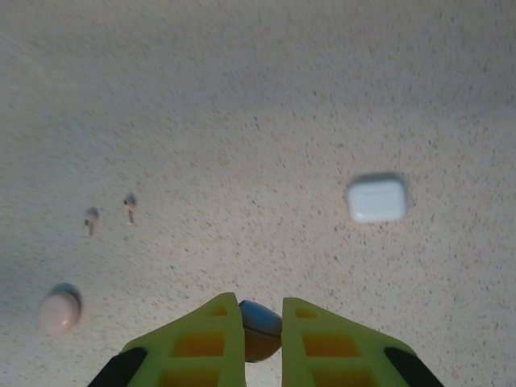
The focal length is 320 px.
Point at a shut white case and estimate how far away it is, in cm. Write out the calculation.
Pixel: (376, 199)
Opposite edges: (348, 201), (406, 198)
Apparent size = sqrt((406 - 348)^2 + (201 - 198)^2) = 58 px
Real size: about 5.8 cm
Distance from the camera = focal length * real size / apparent size = 320 * 5.8 / 58 = 32.0 cm
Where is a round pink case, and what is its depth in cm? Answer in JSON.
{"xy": [59, 313], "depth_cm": 37.4}
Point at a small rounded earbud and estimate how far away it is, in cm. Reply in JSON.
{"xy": [130, 203], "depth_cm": 39.4}
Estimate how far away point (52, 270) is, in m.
0.402
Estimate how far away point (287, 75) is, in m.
0.397
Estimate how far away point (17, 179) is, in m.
0.442
